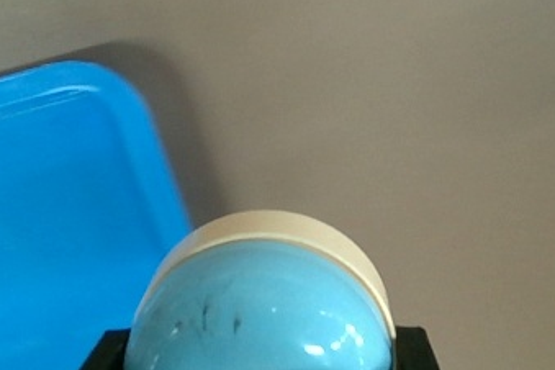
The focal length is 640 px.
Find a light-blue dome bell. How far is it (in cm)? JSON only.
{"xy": [261, 357], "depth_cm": 12.1}
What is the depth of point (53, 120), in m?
0.341
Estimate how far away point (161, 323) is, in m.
0.127
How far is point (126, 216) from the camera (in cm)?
36.2
